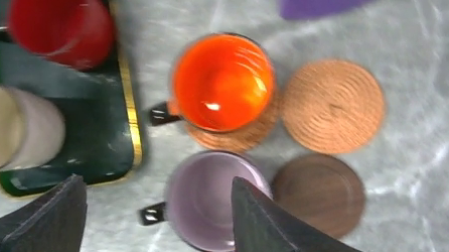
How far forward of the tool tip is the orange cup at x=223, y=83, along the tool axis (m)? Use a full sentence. Depth-wise, along the approach, the orange cup at x=223, y=83 lies in front of the fingers by 0.228m.
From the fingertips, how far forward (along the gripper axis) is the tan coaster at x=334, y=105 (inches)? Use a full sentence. The forward offset of the tan coaster at x=334, y=105 from the gripper's fingertips along the gripper's axis is 7.8in.
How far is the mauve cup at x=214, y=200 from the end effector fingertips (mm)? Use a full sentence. The distance separating the mauve cup at x=214, y=200 from the fingertips is 274mm.
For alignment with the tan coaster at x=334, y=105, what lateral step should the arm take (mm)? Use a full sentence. The left-right offset of the tan coaster at x=334, y=105 with respect to the end effector is 168mm to the right.
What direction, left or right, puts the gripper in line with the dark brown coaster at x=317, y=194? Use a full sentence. From the hand's current position, the dark brown coaster at x=317, y=194 is to the right.
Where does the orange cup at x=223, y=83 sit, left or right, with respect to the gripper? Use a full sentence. In the photo, the orange cup at x=223, y=83 is found to the right of the gripper.
